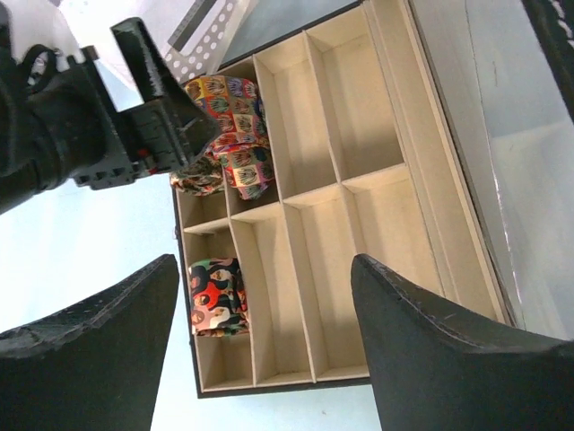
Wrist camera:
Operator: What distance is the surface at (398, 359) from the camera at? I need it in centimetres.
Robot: 9.9 centimetres
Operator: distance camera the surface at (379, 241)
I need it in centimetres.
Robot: 37.0 centimetres
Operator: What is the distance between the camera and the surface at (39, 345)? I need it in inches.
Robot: 2.6 inches
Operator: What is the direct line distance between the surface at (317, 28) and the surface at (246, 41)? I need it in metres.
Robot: 0.122 metres
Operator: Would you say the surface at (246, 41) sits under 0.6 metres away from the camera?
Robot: yes
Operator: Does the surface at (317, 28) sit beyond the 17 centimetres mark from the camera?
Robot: yes
